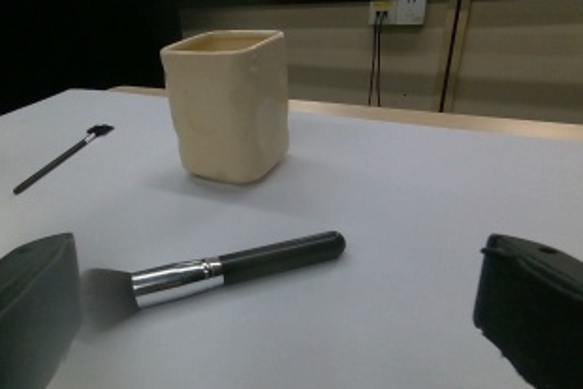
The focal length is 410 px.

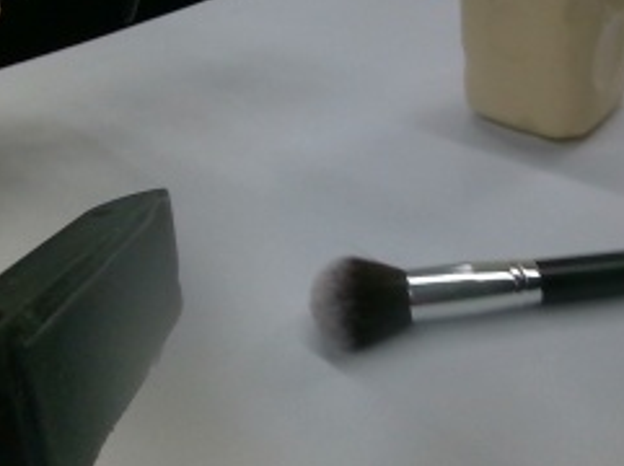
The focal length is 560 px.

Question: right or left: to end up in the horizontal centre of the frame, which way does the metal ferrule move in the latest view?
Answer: left

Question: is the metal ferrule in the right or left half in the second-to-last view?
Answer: left

